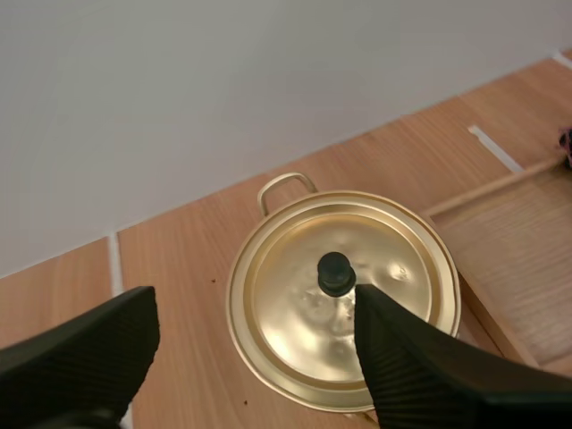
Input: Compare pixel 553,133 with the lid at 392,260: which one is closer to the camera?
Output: the lid at 392,260
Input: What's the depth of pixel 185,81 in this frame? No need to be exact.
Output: 310 millimetres
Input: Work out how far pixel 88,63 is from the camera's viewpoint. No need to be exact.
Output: 270 millimetres
